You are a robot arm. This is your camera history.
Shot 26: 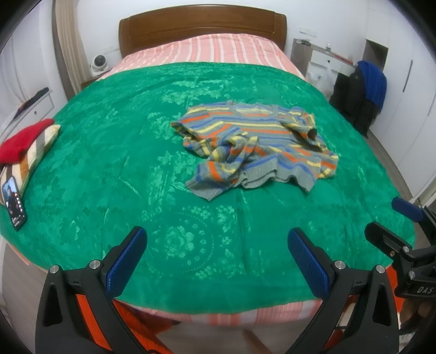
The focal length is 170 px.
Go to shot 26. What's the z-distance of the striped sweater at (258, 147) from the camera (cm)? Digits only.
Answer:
33.0
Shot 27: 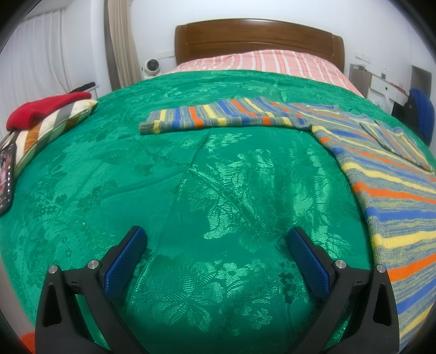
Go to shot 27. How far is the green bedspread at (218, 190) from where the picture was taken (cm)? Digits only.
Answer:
11.8
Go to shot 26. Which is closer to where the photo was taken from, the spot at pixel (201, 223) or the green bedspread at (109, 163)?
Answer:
spot at pixel (201, 223)
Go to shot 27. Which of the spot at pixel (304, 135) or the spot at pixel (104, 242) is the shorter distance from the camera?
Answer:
spot at pixel (104, 242)
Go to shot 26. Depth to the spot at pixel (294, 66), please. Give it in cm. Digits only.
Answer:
107.6
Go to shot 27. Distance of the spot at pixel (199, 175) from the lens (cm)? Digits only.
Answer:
13.0
